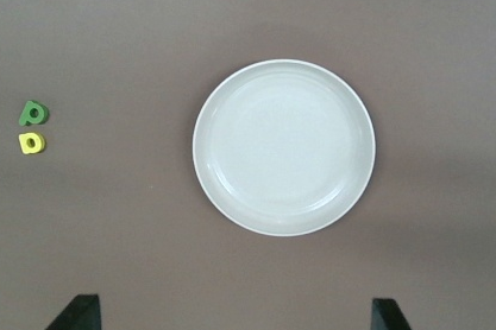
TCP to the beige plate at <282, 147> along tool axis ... 36.2 cm
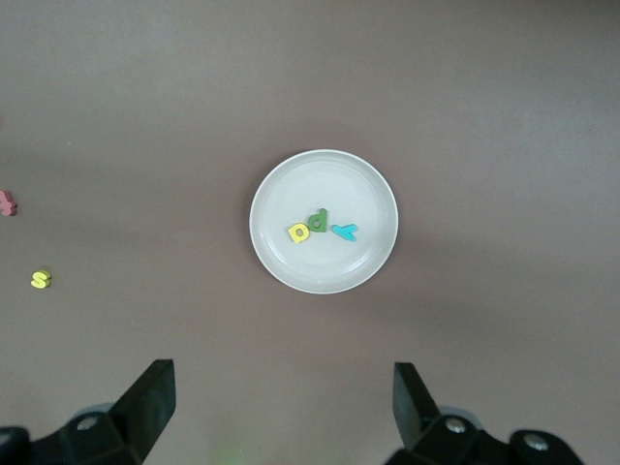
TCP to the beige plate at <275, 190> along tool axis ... 34.9 cm
